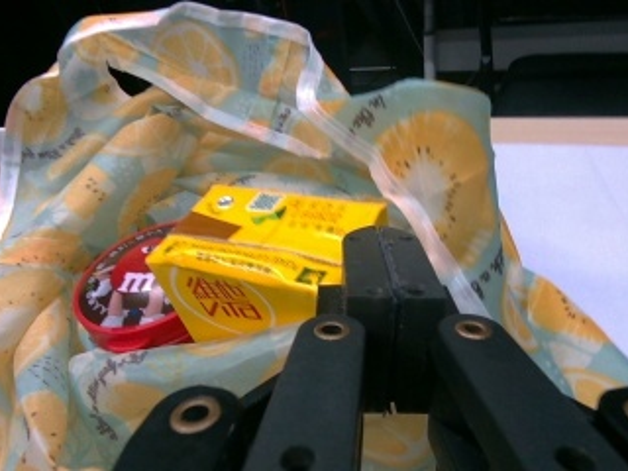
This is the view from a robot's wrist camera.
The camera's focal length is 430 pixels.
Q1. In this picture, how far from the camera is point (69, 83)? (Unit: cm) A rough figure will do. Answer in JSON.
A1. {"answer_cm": 22}

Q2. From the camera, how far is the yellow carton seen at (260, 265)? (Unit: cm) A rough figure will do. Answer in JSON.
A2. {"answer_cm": 12}

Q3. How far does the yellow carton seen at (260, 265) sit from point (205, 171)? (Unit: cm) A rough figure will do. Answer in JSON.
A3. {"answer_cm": 14}

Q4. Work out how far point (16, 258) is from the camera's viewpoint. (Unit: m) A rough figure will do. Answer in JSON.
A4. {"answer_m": 0.20}

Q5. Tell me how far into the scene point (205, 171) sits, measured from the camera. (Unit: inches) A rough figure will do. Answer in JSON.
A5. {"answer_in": 10}

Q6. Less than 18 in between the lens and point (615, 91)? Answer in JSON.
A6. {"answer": false}

